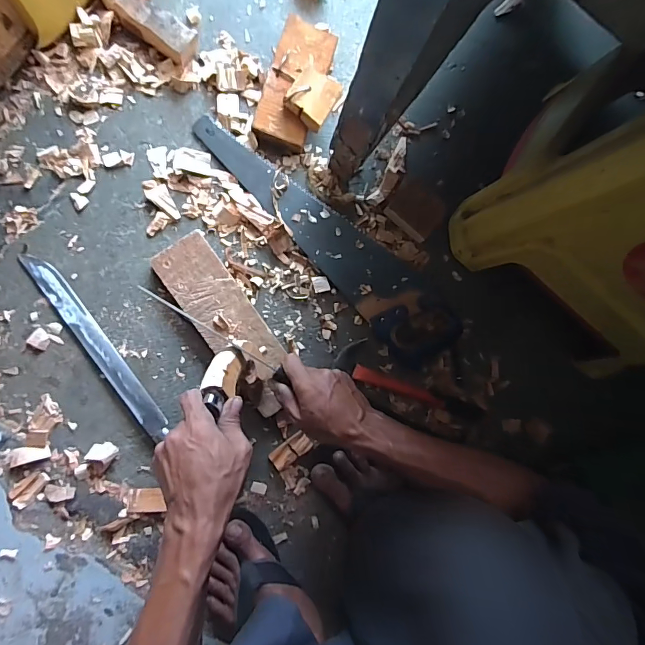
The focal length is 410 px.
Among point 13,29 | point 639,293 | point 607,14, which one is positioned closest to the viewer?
point 639,293

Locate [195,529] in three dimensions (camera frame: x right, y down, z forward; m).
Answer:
(-0.115, 0.188, 0.373)

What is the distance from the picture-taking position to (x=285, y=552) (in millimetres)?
615

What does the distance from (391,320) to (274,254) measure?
0.654 feet

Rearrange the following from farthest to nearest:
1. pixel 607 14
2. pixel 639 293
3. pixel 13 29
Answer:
pixel 607 14 → pixel 13 29 → pixel 639 293

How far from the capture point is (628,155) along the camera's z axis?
377 millimetres

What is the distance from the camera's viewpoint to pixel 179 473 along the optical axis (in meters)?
0.39

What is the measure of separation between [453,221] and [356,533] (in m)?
0.50

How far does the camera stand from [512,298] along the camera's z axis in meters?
0.65

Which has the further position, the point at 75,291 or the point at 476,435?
the point at 476,435

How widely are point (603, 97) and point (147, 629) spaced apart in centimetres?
75.6

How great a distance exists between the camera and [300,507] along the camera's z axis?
61.8cm

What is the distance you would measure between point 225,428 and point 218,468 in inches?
1.80

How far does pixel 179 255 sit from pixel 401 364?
1.193 ft

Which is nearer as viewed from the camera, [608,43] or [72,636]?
[72,636]

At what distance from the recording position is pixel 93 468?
0.58 metres

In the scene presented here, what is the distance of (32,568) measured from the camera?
0.55 m

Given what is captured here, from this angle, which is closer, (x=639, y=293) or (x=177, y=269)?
(x=639, y=293)

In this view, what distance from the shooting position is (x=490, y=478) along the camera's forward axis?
0.42 meters

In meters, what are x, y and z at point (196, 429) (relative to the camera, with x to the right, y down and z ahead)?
(-0.122, 0.104, 0.398)

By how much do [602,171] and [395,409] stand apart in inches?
15.72

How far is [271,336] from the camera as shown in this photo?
1.937 feet

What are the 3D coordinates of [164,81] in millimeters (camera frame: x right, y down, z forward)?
(-226, -344, 589)
